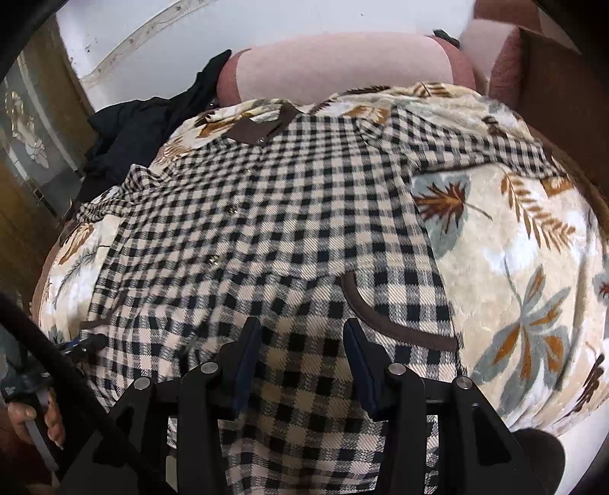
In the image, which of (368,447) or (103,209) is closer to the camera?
(368,447)

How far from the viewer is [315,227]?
24.5cm

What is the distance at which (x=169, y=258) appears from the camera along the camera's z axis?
0.263 m

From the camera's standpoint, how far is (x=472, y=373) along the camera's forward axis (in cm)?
13.4

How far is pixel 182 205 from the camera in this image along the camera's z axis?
317 mm

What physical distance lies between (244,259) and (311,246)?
69 millimetres

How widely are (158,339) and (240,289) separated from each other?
0.326ft

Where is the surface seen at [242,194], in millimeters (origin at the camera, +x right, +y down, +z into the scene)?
(-80, -92, 303)

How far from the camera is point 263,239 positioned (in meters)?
0.250

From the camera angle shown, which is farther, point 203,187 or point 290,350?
point 203,187

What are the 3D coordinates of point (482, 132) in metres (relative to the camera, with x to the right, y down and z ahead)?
(0.373, -0.269, 0.318)

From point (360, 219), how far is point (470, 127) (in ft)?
1.268

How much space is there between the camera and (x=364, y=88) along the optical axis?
0.491m

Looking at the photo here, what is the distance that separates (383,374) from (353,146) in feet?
1.098

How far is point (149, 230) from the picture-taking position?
29.7cm

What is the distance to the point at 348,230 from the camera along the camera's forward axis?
23.1 cm
